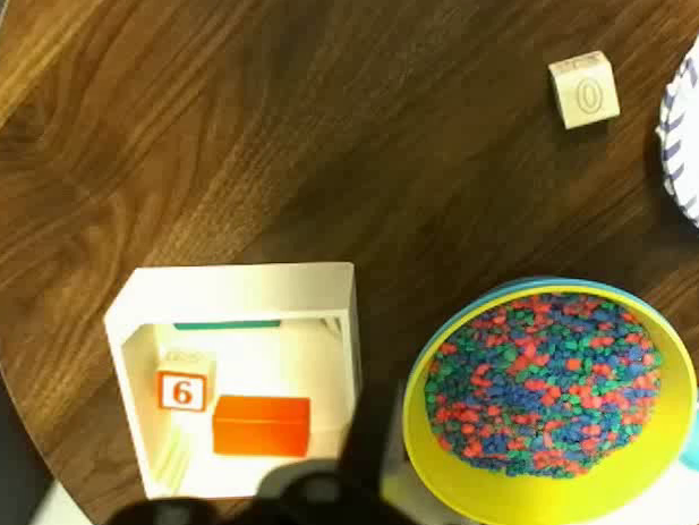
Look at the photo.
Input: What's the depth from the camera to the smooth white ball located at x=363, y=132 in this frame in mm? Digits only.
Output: Smooth white ball not found
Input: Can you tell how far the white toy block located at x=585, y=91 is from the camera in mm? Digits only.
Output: 439
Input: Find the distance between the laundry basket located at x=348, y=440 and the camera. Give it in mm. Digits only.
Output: Not in frame
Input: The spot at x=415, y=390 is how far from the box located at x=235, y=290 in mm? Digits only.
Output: 120
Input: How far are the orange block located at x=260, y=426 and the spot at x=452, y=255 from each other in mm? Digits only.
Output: 166
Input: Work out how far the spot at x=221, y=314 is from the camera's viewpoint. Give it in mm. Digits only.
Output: 476
